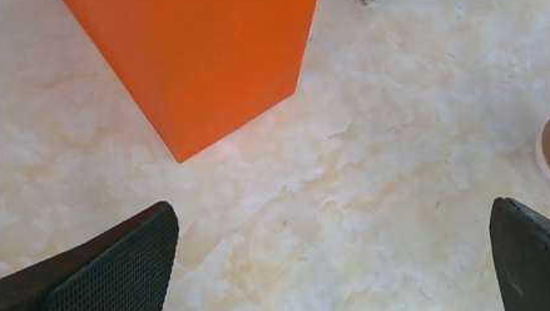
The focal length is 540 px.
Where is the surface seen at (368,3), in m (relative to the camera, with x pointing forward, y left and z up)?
(0.485, -0.086, 0.139)

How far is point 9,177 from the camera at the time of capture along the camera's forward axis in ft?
1.329

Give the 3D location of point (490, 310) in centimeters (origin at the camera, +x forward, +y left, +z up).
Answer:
(39.2, -16.1, -11.6)

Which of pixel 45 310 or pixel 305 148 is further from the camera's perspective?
pixel 305 148

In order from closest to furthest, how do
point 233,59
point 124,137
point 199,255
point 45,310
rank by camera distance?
point 45,310 < point 233,59 < point 199,255 < point 124,137

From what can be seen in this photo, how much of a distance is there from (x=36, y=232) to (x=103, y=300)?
0.316 meters

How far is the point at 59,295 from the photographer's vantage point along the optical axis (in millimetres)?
90

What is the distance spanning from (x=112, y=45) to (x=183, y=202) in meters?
0.120

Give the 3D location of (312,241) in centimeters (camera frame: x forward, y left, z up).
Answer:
(40.3, -2.9, -6.3)

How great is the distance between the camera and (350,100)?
44.9 cm

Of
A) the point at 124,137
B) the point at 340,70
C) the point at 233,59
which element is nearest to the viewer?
the point at 233,59

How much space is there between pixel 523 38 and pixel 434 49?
0.094 meters

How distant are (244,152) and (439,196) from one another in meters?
0.158

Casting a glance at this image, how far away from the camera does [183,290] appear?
15.10 inches

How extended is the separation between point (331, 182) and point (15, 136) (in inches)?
9.29

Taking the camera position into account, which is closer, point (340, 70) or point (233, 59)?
point (233, 59)

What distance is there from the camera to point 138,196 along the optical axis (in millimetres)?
407

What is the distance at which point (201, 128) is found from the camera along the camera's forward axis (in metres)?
0.389

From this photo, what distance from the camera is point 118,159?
0.416 m

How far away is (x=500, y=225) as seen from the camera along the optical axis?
0.136 m

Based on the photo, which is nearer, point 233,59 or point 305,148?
point 233,59

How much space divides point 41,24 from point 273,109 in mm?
199

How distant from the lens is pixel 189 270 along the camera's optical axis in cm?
38.9
